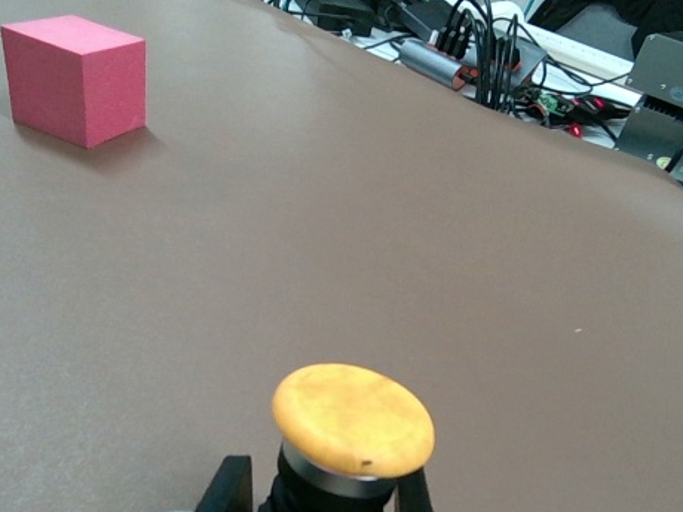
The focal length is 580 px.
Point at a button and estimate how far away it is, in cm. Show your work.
Position in the image: (354, 419)
Opposite edges: (273, 402), (434, 442)
Span in the image = sqrt((434 - 273)^2 + (442 - 402)^2) = 166 px
Actual span ≈ 3.7 cm
Depth = focal length * actual span / span in the image = 580 * 3.7 / 166 = 12.9 cm
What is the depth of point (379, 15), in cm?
86.2
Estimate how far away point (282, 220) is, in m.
0.35
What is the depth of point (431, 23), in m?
0.80
